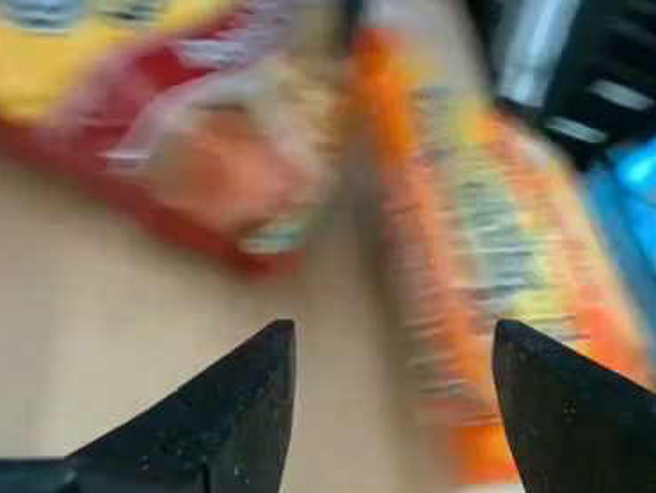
Give me the range from the camera to the spot at x=319, y=479.
Answer:
About 15.4 cm.
The spot at x=16, y=61 is how far from the spot at x=40, y=43?
Answer:
About 0.7 cm.
I'm wondering how far the spot at x=322, y=410 is from the spot at x=109, y=408.
Answer:
About 5.8 cm.
